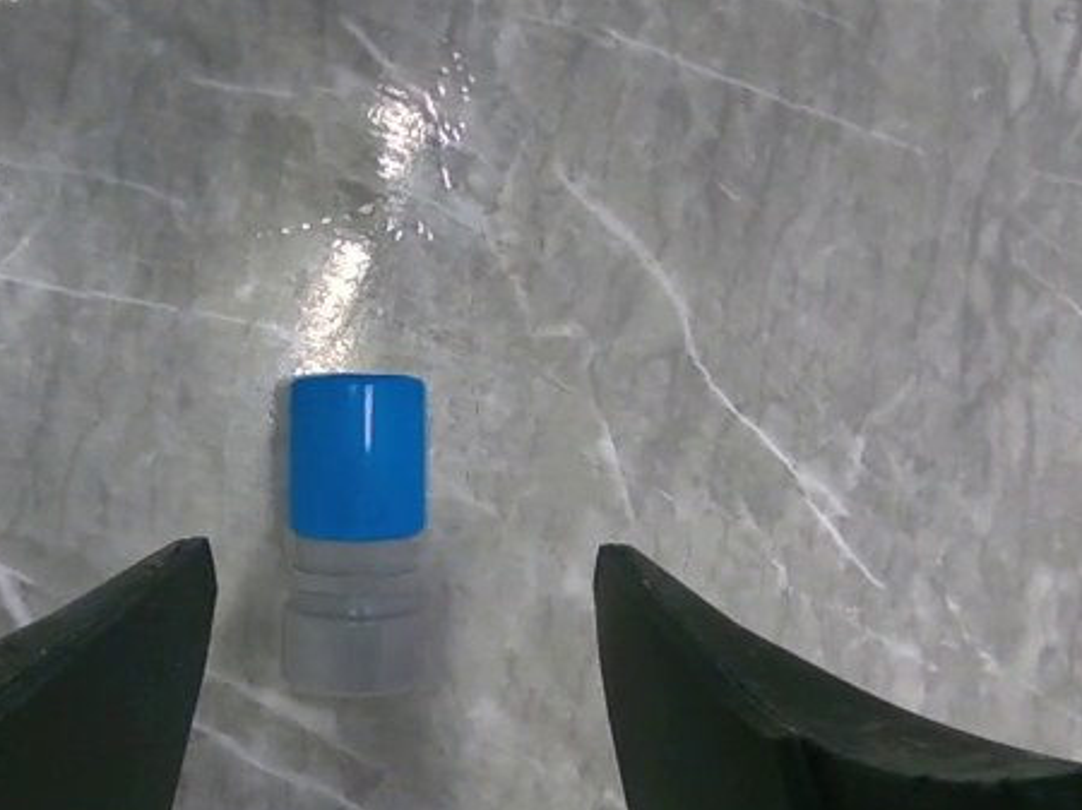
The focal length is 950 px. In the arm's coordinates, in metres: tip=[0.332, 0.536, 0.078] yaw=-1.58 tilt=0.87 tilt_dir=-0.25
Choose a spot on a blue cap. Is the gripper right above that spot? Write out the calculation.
Blue cap: at (357, 426)
Where the gripper would land: (359, 536)
Error right in the picture ≈ 0.000 m
Error up in the picture ≈ 0.021 m
Picture right, in the arm's axes = (cos(yaw), sin(yaw)) = (cos(-1.58), sin(-1.58)) = (-0.009, -1.000)
Picture up, in the arm's axes = (-sin(yaw), cos(yaw)) = (1.000, -0.009)
Move = error right · picture right + error up · picture up = 0.000 · (-0.009, -1.000) + 0.021 · (1.000, -0.009) = (0.021, 0.000) m
Goal = tip + move = (0.332, 0.536) + (0.021, 0.000) = (0.353, 0.536) m
Distance to move = √(0.021² + 0.000²) = 0.021 m
Lined up (within 0.02 m)? 0.021 ≥ 0.02, so no
